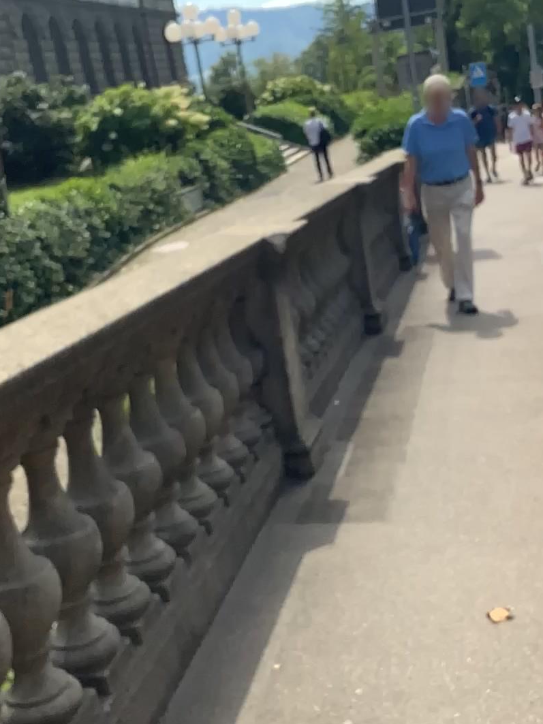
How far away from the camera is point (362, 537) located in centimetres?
386

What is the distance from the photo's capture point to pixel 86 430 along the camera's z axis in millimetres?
2729

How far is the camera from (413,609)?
326 centimetres

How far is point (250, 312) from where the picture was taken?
14.4 ft

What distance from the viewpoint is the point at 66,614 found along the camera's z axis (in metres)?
2.60

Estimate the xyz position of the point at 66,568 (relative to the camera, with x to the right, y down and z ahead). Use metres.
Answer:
(-0.48, 0.48, 2.57)

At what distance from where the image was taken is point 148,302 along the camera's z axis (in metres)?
2.98

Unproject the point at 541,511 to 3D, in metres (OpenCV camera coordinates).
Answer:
(0.95, 0.53, 3.85)

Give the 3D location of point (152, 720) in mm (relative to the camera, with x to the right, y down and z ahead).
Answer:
(-298, 905, 2777)

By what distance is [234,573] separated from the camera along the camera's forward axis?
12.0ft

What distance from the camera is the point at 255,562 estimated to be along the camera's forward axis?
3.75 meters

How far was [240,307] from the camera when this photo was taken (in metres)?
4.27
